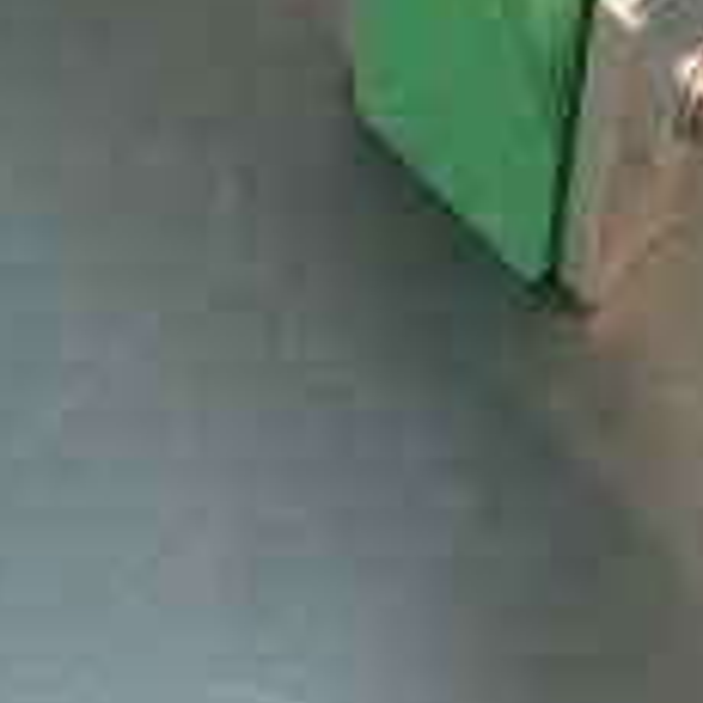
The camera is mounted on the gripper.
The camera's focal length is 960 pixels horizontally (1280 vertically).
Given the spot at pixel (406, 290) and the spot at pixel (473, 589), the farther one from the lens is the spot at pixel (406, 290).
The z-distance from the camera to the spot at pixel (693, 314) is thirteen centimetres.
The spot at pixel (210, 565) and the spot at pixel (473, 589) sit about three centimetres from each other.
The spot at pixel (351, 119) appears at a camera distance of sixteen centimetres.
The spot at pixel (327, 620) is at a depth of twelve centimetres.
From the lens, the spot at pixel (210, 565) is about twelve centimetres away.
The estimated distance from the spot at pixel (327, 620) to the spot at pixel (351, 119) is seven centimetres.
The direct distance between the spot at pixel (693, 314) and the spot at pixel (3, 669) works out to ten centimetres.
